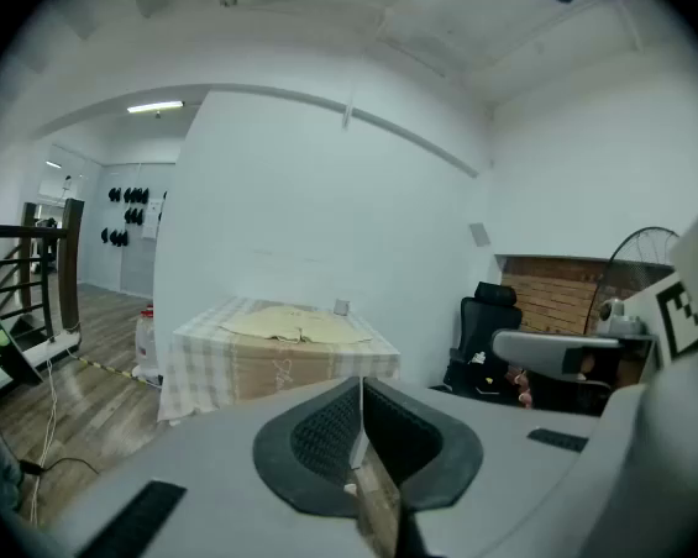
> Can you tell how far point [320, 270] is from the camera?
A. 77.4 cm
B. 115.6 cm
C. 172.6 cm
B
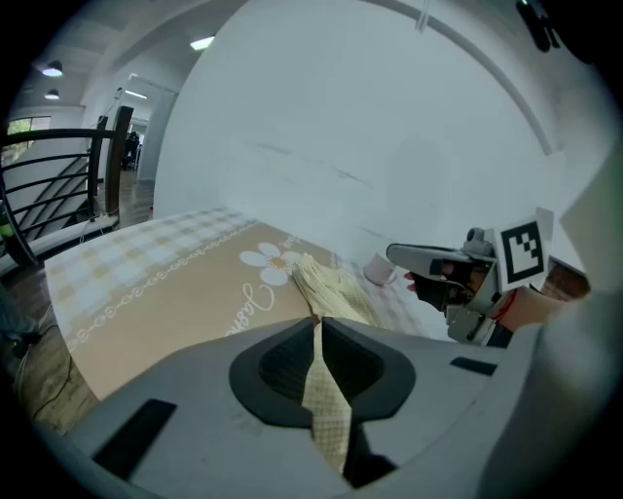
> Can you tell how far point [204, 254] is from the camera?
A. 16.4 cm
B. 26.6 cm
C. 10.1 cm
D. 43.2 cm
B
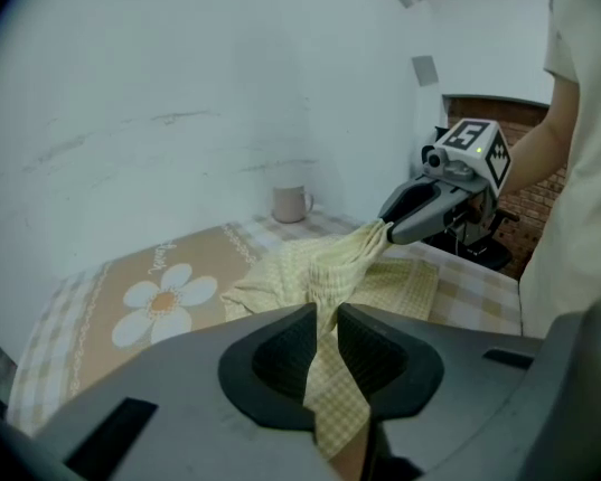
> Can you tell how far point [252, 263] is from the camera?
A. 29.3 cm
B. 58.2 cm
A
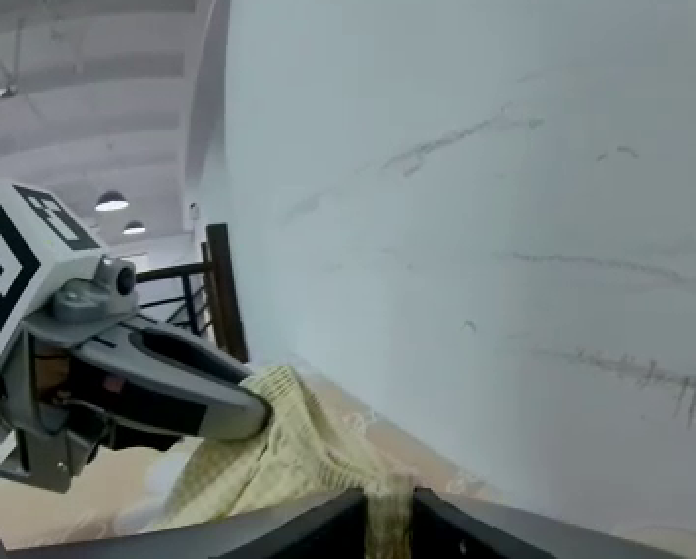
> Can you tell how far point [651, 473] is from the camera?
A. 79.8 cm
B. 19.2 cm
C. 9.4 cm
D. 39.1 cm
C
